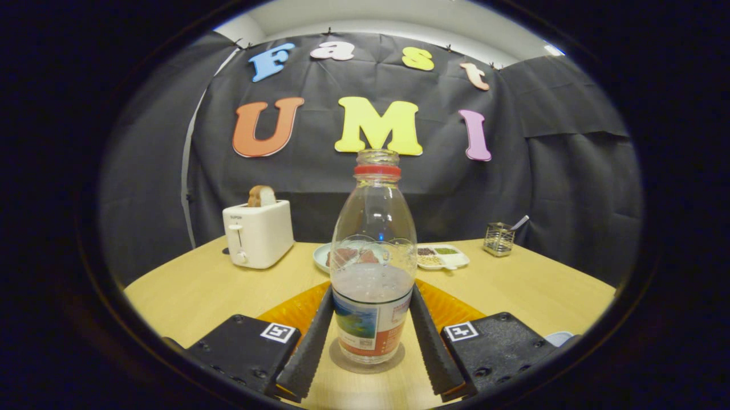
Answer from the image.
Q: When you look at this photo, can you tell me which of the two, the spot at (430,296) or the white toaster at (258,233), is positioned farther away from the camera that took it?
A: Ranking the spot at (430,296) and the white toaster at (258,233) by depth, the farther comes out as the white toaster at (258,233).
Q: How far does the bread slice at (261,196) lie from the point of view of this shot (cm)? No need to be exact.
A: From the lens, the bread slice at (261,196) is about 40 centimeters away.
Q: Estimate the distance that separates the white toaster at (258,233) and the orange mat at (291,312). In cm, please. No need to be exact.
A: As the crow flies, the white toaster at (258,233) to the orange mat at (291,312) is 31 centimeters.
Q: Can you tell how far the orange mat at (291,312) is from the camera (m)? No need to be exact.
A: The orange mat at (291,312) appears at a camera distance of 0.09 meters.
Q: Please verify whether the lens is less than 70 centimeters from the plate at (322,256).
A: yes
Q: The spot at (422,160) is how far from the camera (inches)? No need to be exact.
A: The z-distance from the camera to the spot at (422,160) is 27 inches.
